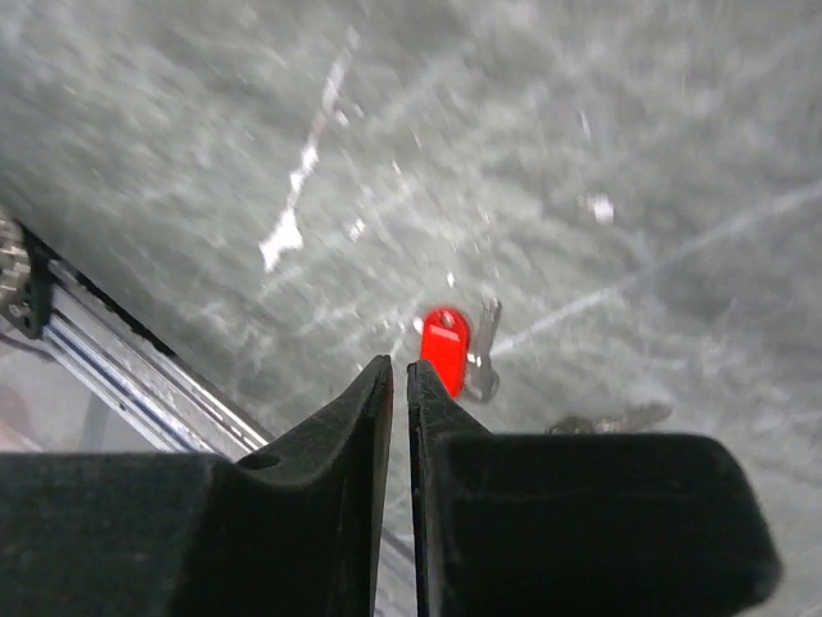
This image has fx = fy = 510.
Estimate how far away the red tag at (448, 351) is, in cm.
24.9
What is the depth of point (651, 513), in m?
0.036
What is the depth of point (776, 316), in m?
0.171
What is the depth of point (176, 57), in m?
0.236
